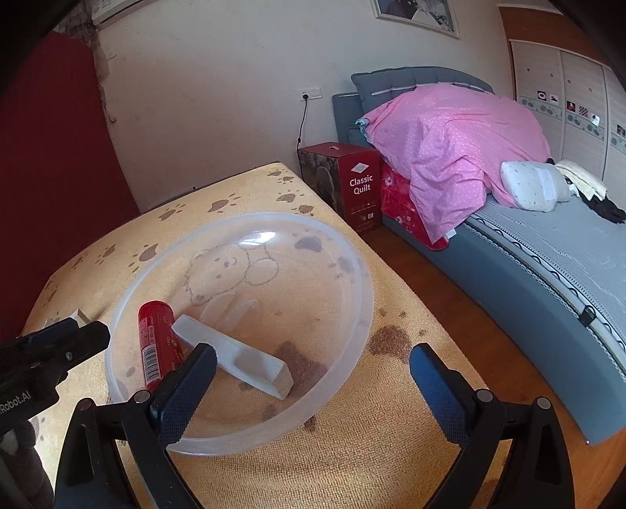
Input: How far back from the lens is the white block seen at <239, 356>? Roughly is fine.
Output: around 13 centimetres
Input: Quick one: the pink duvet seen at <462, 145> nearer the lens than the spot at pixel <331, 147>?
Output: yes
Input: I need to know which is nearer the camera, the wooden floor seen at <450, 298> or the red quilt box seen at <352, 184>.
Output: the wooden floor
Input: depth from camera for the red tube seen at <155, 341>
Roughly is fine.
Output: around 15 centimetres
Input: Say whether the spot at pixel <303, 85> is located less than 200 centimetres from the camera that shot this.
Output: yes
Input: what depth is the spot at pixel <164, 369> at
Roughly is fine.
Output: around 13 centimetres
